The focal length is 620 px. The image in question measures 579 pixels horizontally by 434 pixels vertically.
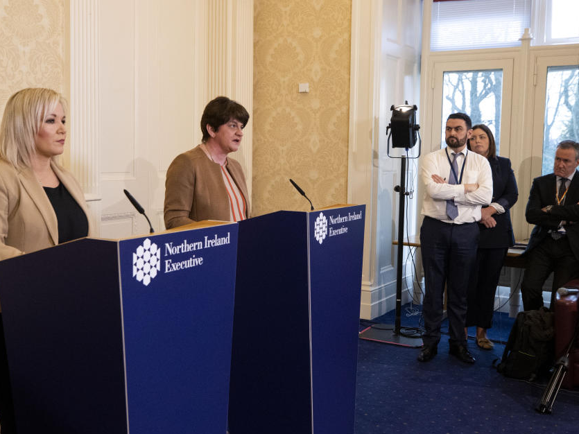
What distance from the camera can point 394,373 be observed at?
3870 mm

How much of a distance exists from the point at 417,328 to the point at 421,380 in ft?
3.69

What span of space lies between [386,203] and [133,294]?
4.31 m

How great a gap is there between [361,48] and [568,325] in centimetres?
262

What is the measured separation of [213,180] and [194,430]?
4.61 feet

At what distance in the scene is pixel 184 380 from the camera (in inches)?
52.4

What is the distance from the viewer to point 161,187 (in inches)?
180

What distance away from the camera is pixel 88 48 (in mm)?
3687

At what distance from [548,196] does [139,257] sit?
3919mm

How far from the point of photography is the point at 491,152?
176 inches

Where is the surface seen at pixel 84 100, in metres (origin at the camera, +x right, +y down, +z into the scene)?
(-1.22, -0.70, 3.69)

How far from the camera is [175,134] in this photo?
4.72m

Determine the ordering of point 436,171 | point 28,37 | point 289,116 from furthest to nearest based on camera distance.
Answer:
point 289,116 → point 436,171 → point 28,37

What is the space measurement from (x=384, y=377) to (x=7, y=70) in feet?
9.02

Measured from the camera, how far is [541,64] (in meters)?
5.38

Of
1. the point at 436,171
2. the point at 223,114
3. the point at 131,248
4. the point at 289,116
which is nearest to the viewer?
the point at 131,248

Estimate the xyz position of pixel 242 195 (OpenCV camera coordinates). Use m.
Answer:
(-0.21, -0.09, 2.73)

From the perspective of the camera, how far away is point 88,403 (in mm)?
1223

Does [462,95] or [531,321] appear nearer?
[531,321]

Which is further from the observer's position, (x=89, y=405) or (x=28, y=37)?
(x=28, y=37)

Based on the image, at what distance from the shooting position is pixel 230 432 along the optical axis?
2.16 m

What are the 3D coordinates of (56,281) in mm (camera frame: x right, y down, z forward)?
(-468, 129, 1243)

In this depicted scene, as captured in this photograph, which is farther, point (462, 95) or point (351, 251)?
point (462, 95)
